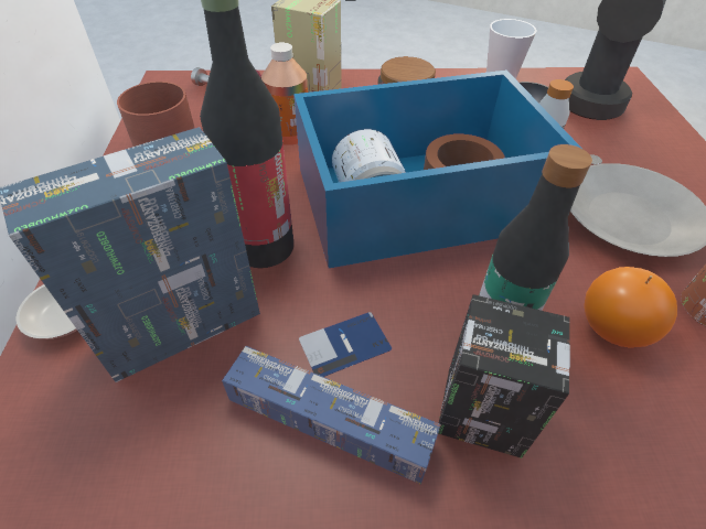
Operator: So how far away from us is the cup near (509, 47) in this picture? Answer in inches. Digits only.
Robot: 33.0
Operator: How far away does the bottle near (284, 86) sit from the point where this was shot? Answer in inches. Digits only.
Robot: 26.9
Operator: From this vantage point, how far off is the box near (138, 248)? Answer in inches. Digits only.
Robot: 15.4
Operator: So which is further, the point at (477, 122) or the point at (437, 524)?
Robot: point at (477, 122)
Operator: Estimate, in the real 3D scene, the distance from the bottle near (284, 86) to the box near (138, 248). Answer in inches. Digits only.
Robot: 15.2
